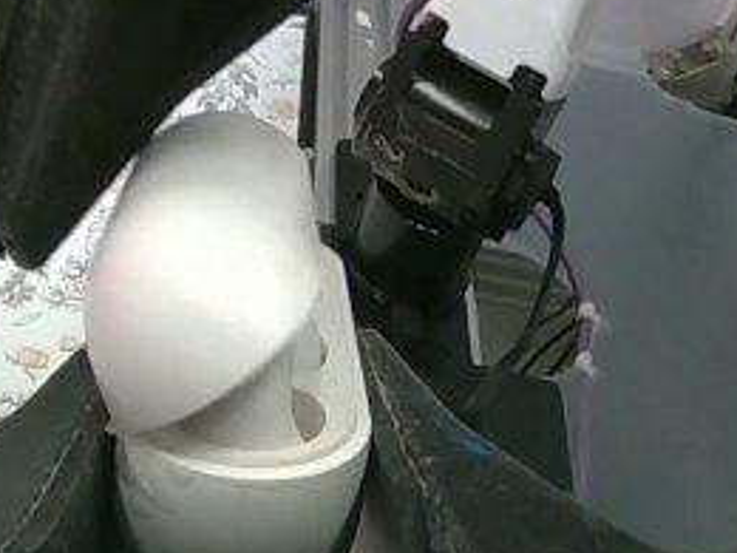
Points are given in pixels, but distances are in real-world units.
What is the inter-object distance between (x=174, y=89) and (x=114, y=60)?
0.55 inches

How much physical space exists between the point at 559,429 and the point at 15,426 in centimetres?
46.3

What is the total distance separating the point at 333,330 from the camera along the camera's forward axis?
116mm

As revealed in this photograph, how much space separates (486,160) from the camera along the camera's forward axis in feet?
1.536

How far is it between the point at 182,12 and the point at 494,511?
2.56 inches

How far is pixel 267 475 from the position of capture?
95 millimetres

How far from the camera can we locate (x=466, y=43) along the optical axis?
463 millimetres

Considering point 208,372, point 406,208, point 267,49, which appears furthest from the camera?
point 267,49

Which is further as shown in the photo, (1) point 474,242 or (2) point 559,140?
(2) point 559,140

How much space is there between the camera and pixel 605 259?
2.130 feet

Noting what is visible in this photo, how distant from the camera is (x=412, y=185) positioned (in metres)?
0.491

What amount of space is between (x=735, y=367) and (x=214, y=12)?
1.771 ft

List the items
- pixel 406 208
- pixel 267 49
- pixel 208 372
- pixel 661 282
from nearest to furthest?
pixel 208 372
pixel 406 208
pixel 661 282
pixel 267 49

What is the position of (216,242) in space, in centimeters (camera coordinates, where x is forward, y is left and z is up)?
(10.1, 1.4, 0.3)

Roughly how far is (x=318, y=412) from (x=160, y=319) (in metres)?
0.019

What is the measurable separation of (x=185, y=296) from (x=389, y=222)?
43.6cm

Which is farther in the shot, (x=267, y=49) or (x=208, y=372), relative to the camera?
(x=267, y=49)

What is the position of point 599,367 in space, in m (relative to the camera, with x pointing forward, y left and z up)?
(0.587, -0.117, -0.046)

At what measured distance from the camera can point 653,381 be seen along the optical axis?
1.941 feet

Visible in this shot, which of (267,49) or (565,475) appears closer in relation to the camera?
(565,475)

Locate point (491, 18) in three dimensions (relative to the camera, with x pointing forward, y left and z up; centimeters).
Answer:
(45.7, -5.0, 10.6)

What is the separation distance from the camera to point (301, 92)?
0.676 meters

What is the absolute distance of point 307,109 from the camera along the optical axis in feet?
2.185
